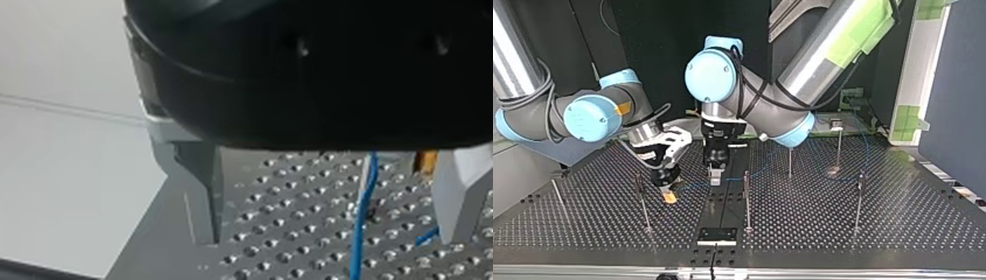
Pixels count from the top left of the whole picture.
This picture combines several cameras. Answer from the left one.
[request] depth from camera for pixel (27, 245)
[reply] 4.4 feet from the camera.
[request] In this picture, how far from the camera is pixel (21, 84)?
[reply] Approximately 5.6 feet.
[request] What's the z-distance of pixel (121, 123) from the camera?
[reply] 5.6 feet or so.
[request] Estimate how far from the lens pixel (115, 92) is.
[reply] Close to 5.4 feet.
